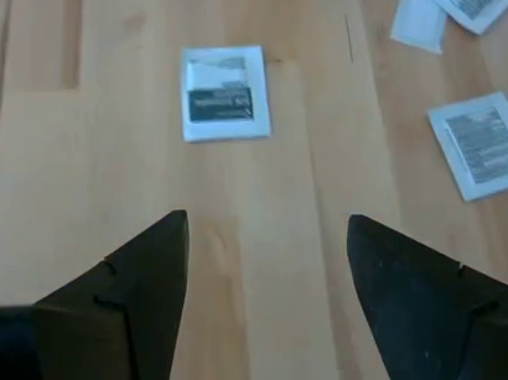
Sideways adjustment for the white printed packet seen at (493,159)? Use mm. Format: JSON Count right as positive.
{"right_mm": 139}
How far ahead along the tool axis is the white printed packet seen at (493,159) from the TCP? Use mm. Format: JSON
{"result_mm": 123}
